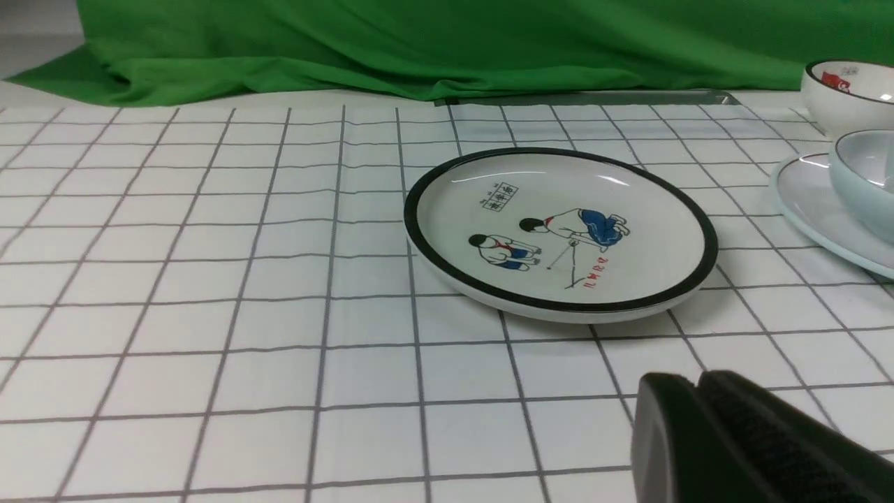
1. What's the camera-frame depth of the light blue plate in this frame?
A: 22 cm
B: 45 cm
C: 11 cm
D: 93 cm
B
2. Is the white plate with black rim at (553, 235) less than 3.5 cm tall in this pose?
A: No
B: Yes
B
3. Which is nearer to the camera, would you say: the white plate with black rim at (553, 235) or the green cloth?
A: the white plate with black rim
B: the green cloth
A
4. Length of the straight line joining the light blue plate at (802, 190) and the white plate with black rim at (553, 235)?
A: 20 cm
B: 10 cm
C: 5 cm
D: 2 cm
A
